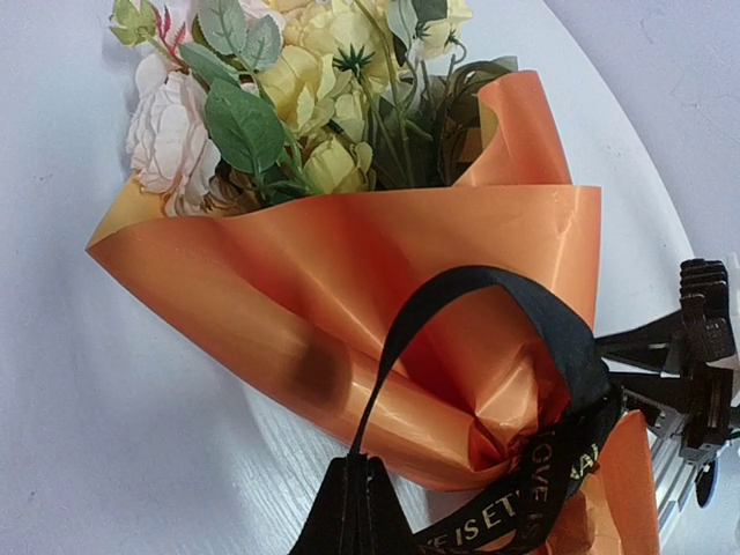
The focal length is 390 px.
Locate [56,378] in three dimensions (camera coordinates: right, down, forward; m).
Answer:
(-0.134, 0.048, 0.133)

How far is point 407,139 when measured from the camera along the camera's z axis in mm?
179

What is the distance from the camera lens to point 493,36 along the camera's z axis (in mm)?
378

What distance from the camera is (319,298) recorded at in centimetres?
13.3

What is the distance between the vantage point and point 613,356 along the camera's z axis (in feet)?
0.752

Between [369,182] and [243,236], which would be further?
[369,182]

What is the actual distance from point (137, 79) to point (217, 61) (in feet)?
0.191

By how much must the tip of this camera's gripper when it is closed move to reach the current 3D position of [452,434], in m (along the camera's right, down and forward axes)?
(0.031, 0.004, 0.030)

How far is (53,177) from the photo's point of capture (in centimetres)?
15.7

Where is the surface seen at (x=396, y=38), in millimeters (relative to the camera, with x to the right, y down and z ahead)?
(18, -116, 174)

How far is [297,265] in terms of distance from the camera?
0.132 m

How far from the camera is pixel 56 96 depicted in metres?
0.167

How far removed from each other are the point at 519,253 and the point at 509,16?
1.582 feet

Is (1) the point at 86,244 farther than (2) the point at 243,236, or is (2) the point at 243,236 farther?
(1) the point at 86,244

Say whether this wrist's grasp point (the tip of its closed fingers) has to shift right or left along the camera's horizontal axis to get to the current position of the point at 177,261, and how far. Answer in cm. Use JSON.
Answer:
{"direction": "left", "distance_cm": 5.2}

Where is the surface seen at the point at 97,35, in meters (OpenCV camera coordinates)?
(-0.174, -0.156, 0.188)

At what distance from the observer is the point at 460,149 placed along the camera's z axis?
0.706 feet

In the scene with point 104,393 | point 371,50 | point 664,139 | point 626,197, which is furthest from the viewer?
point 664,139

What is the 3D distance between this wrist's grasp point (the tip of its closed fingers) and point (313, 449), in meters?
0.087

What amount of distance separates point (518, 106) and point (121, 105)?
21.3cm

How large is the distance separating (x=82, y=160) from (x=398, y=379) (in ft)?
0.616

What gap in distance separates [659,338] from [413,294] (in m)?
0.192

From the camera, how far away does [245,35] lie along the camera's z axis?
15.0 centimetres

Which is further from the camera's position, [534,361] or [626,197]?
[626,197]

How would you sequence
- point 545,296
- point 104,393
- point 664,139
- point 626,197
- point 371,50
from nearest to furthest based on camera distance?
point 545,296 → point 104,393 → point 371,50 → point 626,197 → point 664,139

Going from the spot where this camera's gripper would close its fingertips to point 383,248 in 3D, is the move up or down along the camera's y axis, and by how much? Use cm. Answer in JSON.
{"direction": "up", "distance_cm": 5.9}

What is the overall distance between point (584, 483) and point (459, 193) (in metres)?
0.131
